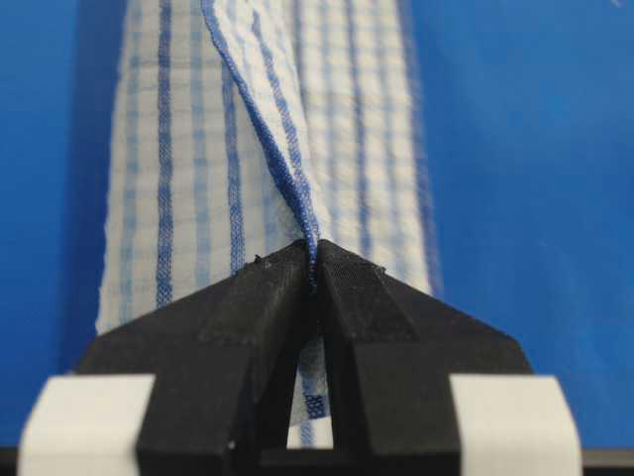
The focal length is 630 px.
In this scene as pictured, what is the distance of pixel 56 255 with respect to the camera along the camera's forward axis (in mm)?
242

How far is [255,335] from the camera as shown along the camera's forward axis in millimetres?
96

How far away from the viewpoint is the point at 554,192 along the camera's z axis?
28.5 centimetres

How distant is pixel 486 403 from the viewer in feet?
0.25

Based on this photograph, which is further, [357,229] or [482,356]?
[357,229]

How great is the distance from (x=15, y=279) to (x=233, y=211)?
0.280ft

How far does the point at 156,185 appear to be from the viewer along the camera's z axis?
10.06 inches

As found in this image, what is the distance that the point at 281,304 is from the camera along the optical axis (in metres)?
0.11

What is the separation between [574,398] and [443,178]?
0.343 ft

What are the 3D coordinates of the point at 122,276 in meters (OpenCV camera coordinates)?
(-0.070, 0.016, 0.240)

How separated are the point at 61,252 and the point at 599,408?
216 mm

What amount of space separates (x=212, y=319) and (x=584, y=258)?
0.714ft

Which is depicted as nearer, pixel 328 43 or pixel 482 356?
pixel 482 356

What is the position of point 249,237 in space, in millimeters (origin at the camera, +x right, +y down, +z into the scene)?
(-22, 1, 244)

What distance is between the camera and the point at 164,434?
7.2 centimetres

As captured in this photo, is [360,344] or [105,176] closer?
[360,344]

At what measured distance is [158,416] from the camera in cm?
7.4

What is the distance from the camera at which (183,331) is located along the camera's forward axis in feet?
0.32

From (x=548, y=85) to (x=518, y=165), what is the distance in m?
0.05

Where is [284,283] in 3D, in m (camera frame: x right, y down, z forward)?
(-0.004, 0.009, 0.122)

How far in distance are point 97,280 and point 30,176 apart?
0.06m
